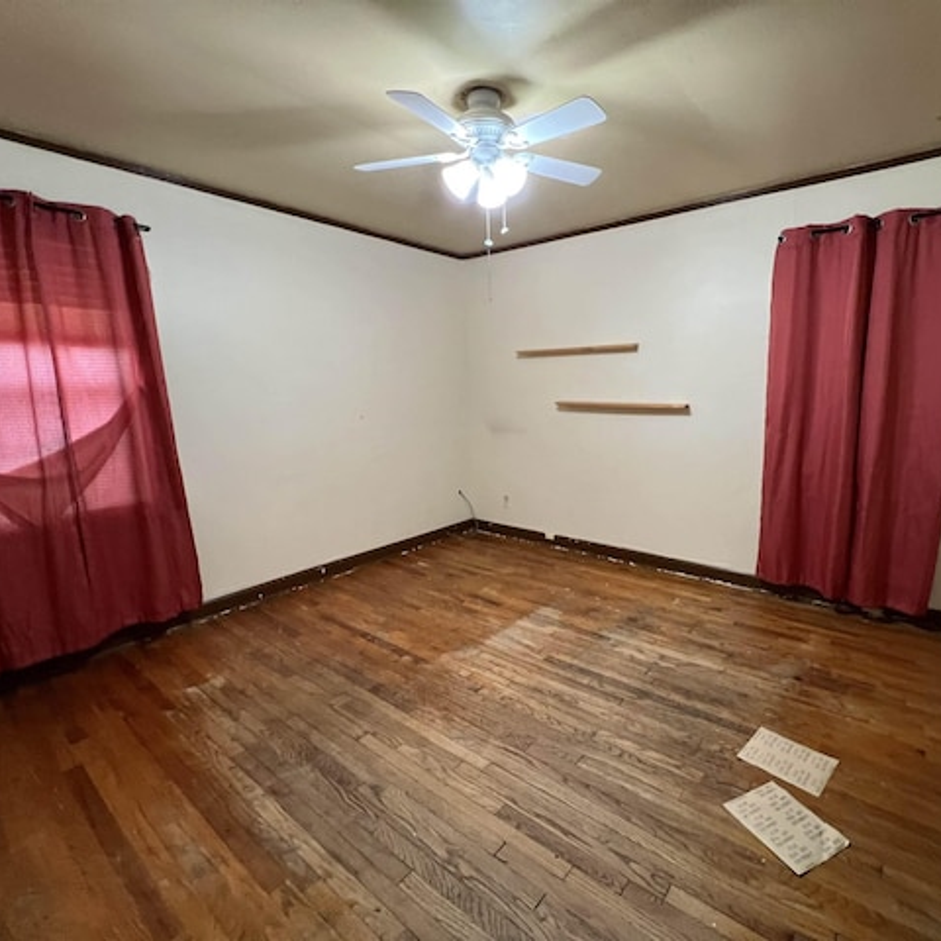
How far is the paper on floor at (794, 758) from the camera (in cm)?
179.8
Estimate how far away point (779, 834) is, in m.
1.526
